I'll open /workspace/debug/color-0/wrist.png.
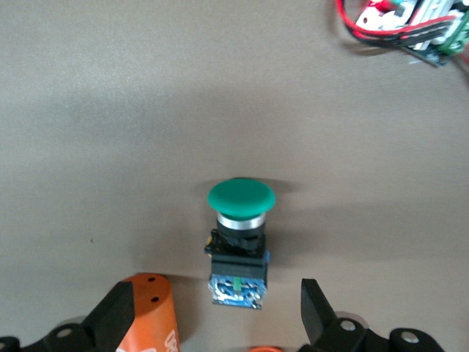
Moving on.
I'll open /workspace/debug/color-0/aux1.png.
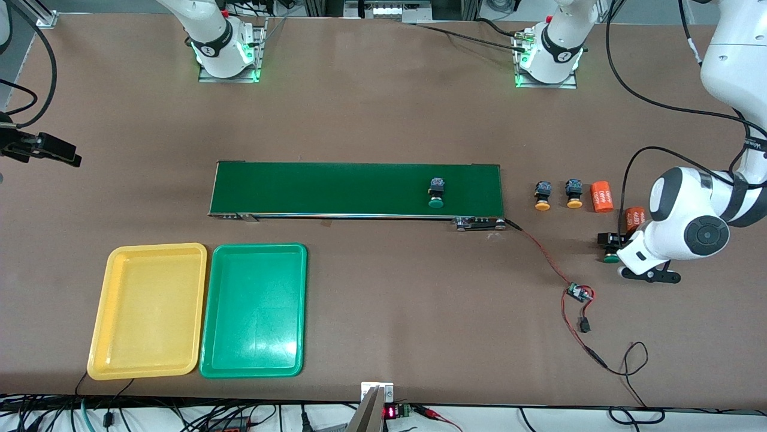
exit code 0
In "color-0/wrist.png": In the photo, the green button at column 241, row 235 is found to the right of the gripper.
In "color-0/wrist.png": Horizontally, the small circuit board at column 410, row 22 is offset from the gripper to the right.
